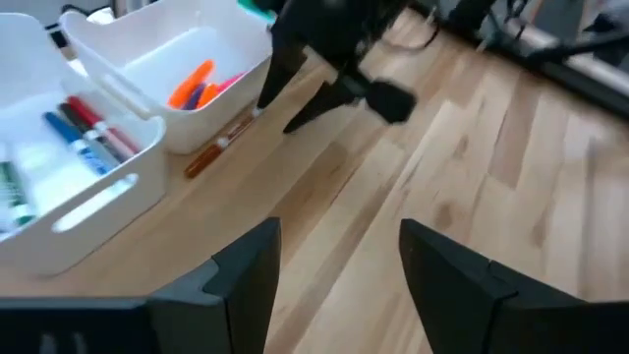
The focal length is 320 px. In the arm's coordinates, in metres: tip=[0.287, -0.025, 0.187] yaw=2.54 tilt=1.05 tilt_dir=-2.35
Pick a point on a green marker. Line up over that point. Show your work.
Green marker: at (12, 187)
Going straight down, the gripper lands at: (261, 346)
Gap right in the image ≈ -0.223 m
Gap up in the image ≈ 0.108 m
Image right, in the arm's axes = (cos(yaw), sin(yaw)) = (cos(2.54), sin(2.54)) = (-0.824, 0.566)
Image up, in the arm's axes = (-sin(yaw), cos(yaw)) = (-0.566, -0.824)
Move = gap right × image right + gap up × image up = -0.223 × (-0.824, 0.566) + 0.108 × (-0.566, -0.824) = (0.123, -0.215) m
Goal = tip + move = (0.287, -0.025) + (0.123, -0.215) = (0.410, -0.240) m
Length of the move = √(0.123² + (-0.215)²) = 0.248 m
Lined up before moving (within 0.02 m)? 0.248 ≥ 0.02, so no
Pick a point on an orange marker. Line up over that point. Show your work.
Orange marker: at (178, 99)
Going straight down, the gripper lands at: (261, 346)
Gap right in the image ≈ -0.123 m
Gap up in the image ≈ 0.237 m
Image right, in the arm's axes = (cos(yaw), sin(yaw)) = (cos(2.54), sin(2.54)) = (-0.824, 0.566)
Image up, in the arm's axes = (-sin(yaw), cos(yaw)) = (-0.566, -0.824)
Move = gap right × image right + gap up × image up = -0.123 × (-0.824, 0.566) + 0.237 × (-0.566, -0.824) = (-0.033, -0.265) m
Goal = tip + move = (0.287, -0.025) + (-0.033, -0.265) = (0.254, -0.290) m
Length of the move = √((-0.033)² + (-0.265)²) = 0.267 m
Lined up before moving (within 0.02 m)? 0.267 ≥ 0.02, so no
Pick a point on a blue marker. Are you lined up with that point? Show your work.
Blue marker: at (71, 134)
Going straight down, the gripper lands at: (261, 346)
Gap right in the image ≈ -0.204 m
Gap up in the image ≈ 0.170 m
Image right, in the arm's axes = (cos(yaw), sin(yaw)) = (cos(2.54), sin(2.54)) = (-0.824, 0.566)
Image up, in the arm's axes = (-sin(yaw), cos(yaw)) = (-0.566, -0.824)
Move = gap right × image right + gap up × image up = -0.204 × (-0.824, 0.566) + 0.170 × (-0.566, -0.824) = (0.072, -0.256) m
Goal = tip + move = (0.287, -0.025) + (0.072, -0.256) = (0.359, -0.281) m
Length of the move = √(0.072² + (-0.256)²) = 0.266 m
Lined up (within 0.02 m)? 0.266 ≥ 0.02, so no
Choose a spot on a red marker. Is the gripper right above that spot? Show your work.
Red marker: at (90, 117)
Going straight down, the gripper lands at: (261, 346)
Gap right in the image ≈ -0.193 m
Gap up in the image ≈ 0.190 m
Image right, in the arm's axes = (cos(yaw), sin(yaw)) = (cos(2.54), sin(2.54)) = (-0.824, 0.566)
Image up, in the arm's axes = (-sin(yaw), cos(yaw)) = (-0.566, -0.824)
Move = gap right × image right + gap up × image up = -0.193 × (-0.824, 0.566) + 0.190 × (-0.566, -0.824) = (0.051, -0.266) m
Goal = tip + move = (0.287, -0.025) + (0.051, -0.266) = (0.338, -0.291) m
Length of the move = √(0.051² + (-0.266)²) = 0.271 m
Lined up (within 0.02 m)? 0.271 ≥ 0.02, so no
